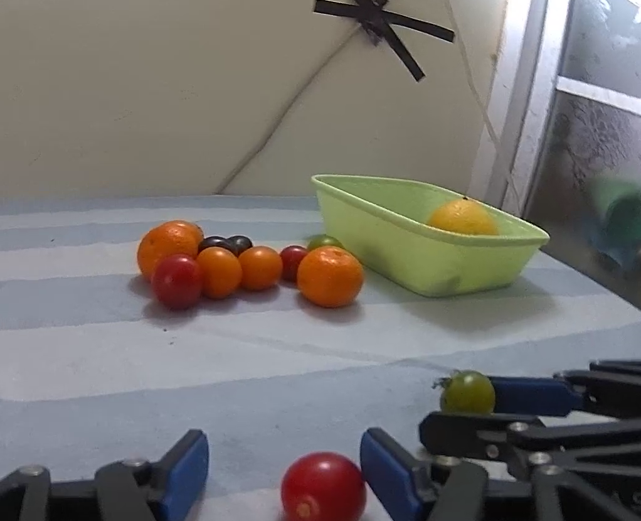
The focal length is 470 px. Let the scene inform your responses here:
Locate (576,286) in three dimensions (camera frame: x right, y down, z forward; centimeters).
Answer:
(27.2, 1.8, 44.5)

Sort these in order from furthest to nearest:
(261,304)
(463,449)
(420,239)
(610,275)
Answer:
(610,275) → (420,239) → (261,304) → (463,449)

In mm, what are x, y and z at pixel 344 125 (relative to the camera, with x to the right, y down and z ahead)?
(33, -181, 608)

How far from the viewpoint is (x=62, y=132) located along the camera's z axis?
0.437m

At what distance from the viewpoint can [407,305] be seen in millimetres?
312

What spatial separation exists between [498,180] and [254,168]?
1.336 ft

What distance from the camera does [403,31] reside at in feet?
1.936

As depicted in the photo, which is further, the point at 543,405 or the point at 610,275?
the point at 610,275

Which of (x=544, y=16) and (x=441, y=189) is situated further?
(x=544, y=16)

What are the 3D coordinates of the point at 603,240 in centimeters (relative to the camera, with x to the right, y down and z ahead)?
(42.1, -4.4, 60.9)

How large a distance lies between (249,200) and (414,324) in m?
0.301

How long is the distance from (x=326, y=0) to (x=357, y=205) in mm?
337

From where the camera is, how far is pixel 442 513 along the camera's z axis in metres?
0.072

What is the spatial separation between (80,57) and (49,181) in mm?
140

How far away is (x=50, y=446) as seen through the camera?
0.141 meters

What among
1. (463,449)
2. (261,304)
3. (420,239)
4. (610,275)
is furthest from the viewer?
(610,275)

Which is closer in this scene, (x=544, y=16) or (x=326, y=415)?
(x=326, y=415)

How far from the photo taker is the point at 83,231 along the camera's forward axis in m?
0.348

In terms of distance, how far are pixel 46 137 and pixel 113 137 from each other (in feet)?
0.248

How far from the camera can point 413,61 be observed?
2.006ft

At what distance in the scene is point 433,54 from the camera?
2.063 feet

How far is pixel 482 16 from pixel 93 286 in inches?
26.83

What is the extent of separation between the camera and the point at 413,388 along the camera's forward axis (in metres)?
0.224
